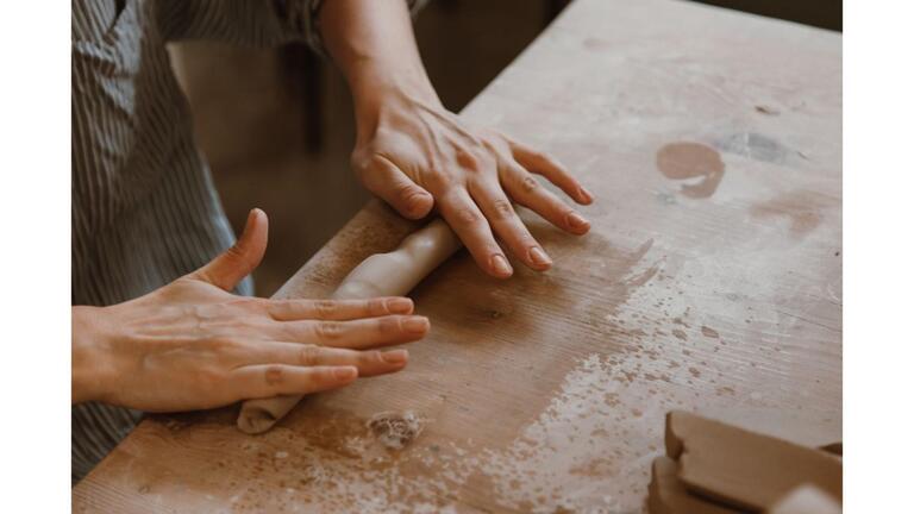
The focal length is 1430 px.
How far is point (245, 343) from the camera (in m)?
0.722
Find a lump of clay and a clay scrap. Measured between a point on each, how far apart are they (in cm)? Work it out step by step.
Lump of clay: at (368, 286), depth ≈ 77.6 cm
Clay scrap: at (395, 428), depth ≈ 71.5 cm
Difference across the image ≈ 7.2 cm
Depth difference = 77.6 − 71.5 = 6.1 cm
Distance = √(difference across the image² + depth difference²) = √(7.2² + 6.1²) = 9.4 cm
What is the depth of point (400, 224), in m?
0.844
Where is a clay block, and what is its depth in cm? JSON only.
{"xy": [744, 463], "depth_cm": 65.9}
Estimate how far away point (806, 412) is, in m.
0.728
